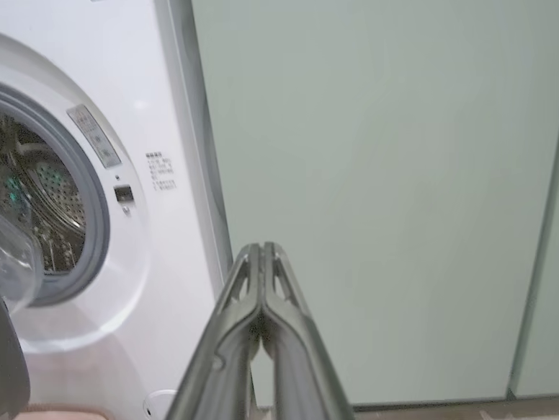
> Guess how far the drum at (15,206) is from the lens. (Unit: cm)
Around 52.3cm.
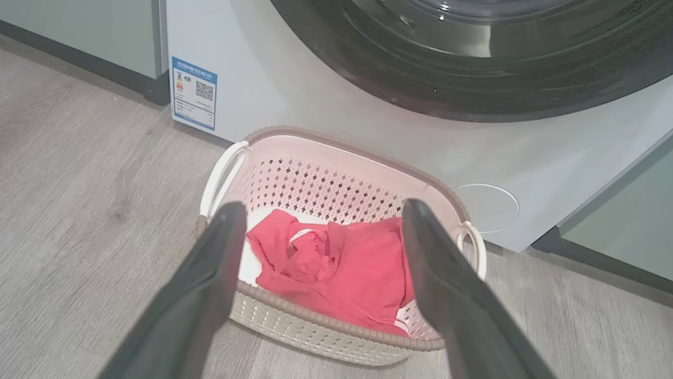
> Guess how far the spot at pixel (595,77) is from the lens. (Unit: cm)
Around 37.8cm.
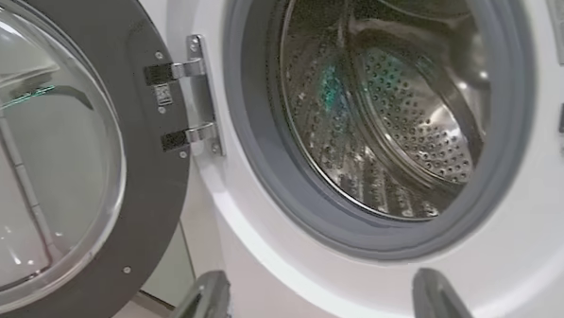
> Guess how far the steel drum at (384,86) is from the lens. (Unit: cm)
Around 84.5cm.
